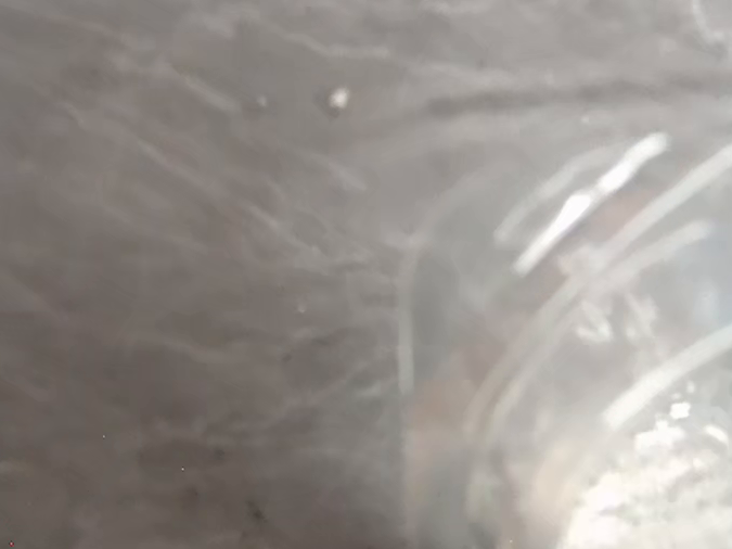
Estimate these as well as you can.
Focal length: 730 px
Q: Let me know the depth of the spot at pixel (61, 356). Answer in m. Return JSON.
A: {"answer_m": 0.084}
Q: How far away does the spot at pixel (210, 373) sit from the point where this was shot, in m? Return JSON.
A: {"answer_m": 0.086}
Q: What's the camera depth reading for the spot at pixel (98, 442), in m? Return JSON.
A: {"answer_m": 0.086}
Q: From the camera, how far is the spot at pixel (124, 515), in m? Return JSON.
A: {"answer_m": 0.088}
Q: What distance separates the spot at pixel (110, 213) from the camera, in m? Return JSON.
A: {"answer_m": 0.082}
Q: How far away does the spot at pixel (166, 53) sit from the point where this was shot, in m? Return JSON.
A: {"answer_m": 0.079}
